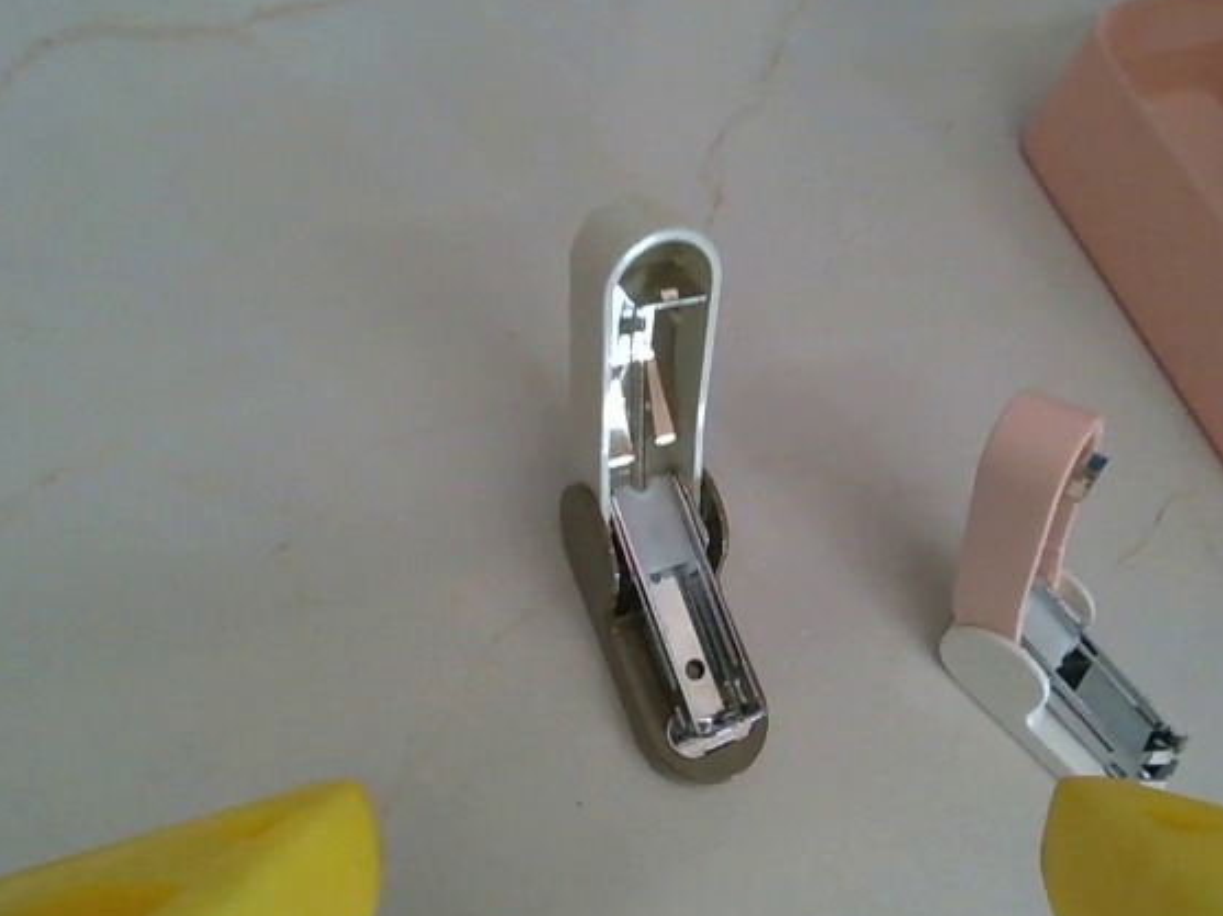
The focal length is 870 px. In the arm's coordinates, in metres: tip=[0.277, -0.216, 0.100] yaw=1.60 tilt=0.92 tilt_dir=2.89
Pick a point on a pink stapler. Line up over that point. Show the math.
Pink stapler: pixel (1015, 646)
Where the gripper would land: (563, 853)
Error right in the picture ~ 0.090 m
Error up in the picture ~ 0.040 m
Picture right, in the arm's axes = (cos(yaw), sin(yaw)) = (cos(1.60), sin(1.60)) = (-0.029, 1.000)
Picture up, in the arm's axes = (-sin(yaw), cos(yaw)) = (-1.000, -0.029)
Move = error right * picture right + error up * picture up = 0.090 * (-0.029, 1.000) + 0.040 * (-1.000, -0.029) = (-0.043, 0.089) m
New position = tip + move = (0.277, -0.216) + (-0.043, 0.089) = (0.234, -0.127) m
Length of the move = sqrt((-0.043)**2 + 0.089**2) = 0.099 m
Lined up to begin with (within 0.02 m)? 0.099 >= 0.02, so no
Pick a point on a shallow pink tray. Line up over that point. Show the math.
Shallow pink tray: pixel (1186, 84)
Where the gripper would land: (563, 853)
Error right in the picture ~ 0.218 m
Error up in the picture ~ 0.269 m
Picture right, in the arm's axes = (cos(yaw), sin(yaw)) = (cos(1.60), sin(1.60)) = (-0.029, 1.000)
Picture up, in the arm's axes = (-sin(yaw), cos(yaw)) = (-1.000, -0.029)
Move = error right * picture right + error up * picture up = 0.218 * (-0.029, 1.000) + 0.269 * (-1.000, -0.029) = (-0.275, 0.210) m
New position = tip + move = (0.277, -0.216) + (-0.275, 0.210) = (0.002, -0.006) m
Length of the move = sqrt((-0.275)**2 + 0.210**2) = 0.346 m
Lined up to begin with (within 0.02 m)? 0.346 >= 0.02, so no
